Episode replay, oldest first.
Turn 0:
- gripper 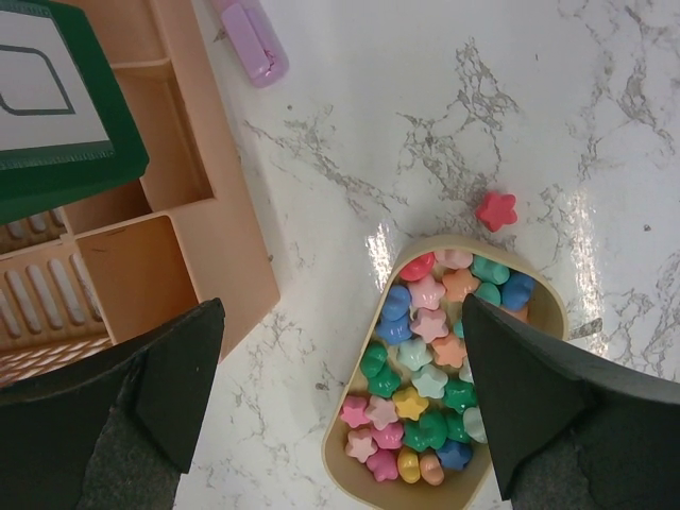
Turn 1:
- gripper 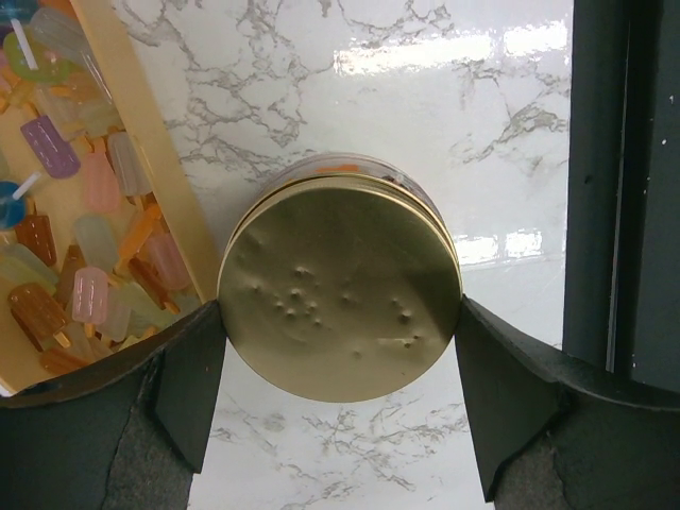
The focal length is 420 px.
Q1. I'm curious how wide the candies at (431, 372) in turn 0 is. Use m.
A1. Around 0.022 m.

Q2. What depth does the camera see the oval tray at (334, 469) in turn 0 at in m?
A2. Around 0.283 m.

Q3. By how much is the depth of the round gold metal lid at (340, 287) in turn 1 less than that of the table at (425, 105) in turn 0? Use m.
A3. 0.114 m.

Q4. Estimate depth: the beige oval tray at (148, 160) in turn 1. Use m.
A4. Around 0.160 m.

